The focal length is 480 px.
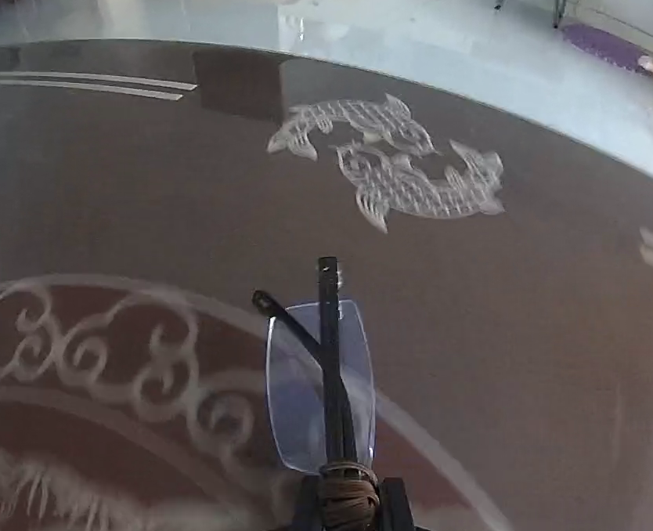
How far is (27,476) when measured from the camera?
12.8 cm

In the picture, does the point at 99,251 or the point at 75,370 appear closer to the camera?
the point at 75,370

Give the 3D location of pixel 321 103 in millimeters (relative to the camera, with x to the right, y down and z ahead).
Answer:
(-3, -92, 263)

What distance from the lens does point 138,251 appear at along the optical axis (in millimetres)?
191

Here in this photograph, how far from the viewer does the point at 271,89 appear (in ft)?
0.908

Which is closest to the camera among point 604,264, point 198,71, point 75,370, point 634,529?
point 634,529

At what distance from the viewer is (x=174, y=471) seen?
0.130 m

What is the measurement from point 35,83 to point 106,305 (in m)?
0.281

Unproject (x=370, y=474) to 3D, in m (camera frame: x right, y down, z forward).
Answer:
(0.010, 0.048, 0.105)

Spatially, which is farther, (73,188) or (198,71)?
(198,71)

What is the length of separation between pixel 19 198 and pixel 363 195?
18.3 centimetres

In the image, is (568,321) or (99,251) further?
(99,251)

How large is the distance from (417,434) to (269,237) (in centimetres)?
9.7

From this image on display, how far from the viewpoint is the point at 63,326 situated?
16.7 centimetres

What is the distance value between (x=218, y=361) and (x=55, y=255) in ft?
0.333

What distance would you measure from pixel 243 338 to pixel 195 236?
0.057 metres

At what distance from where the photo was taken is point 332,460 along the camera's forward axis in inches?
4.44

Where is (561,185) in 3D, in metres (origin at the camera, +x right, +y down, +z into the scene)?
(0.114, -0.045, 0.219)

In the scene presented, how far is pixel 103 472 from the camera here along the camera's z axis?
0.425 feet

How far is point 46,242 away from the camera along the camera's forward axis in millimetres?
199

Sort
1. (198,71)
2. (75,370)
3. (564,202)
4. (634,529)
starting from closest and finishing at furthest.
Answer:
(634,529) → (75,370) → (564,202) → (198,71)

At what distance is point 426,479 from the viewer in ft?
0.420

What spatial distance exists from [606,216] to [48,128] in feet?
1.078
